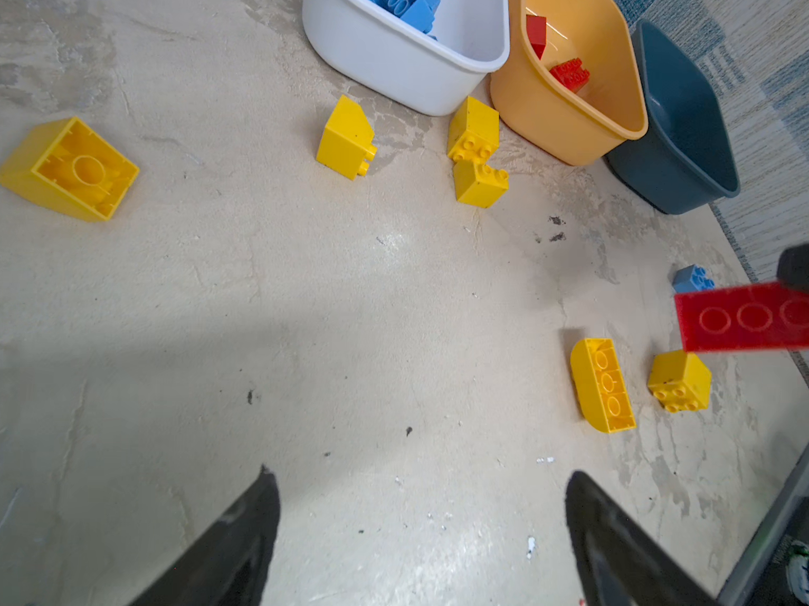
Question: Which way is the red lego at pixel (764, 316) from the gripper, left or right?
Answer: right

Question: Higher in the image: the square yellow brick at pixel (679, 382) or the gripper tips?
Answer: the square yellow brick at pixel (679, 382)

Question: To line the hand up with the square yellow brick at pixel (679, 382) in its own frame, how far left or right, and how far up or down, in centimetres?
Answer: right 21.9 cm, down 11.4 cm

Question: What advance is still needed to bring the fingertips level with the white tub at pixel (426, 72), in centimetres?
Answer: 23.6 cm

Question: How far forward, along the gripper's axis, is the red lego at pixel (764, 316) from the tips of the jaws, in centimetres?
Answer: 9.0 cm

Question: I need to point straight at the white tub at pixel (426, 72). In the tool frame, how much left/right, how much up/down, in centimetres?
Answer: right 0.7 cm, up 10.1 cm

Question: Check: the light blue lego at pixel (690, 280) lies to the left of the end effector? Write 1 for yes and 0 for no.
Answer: 0

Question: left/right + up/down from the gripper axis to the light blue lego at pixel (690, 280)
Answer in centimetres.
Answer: right 29.8 cm, down 8.3 cm

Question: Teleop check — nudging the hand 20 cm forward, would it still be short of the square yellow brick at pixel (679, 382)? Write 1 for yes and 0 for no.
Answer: 0

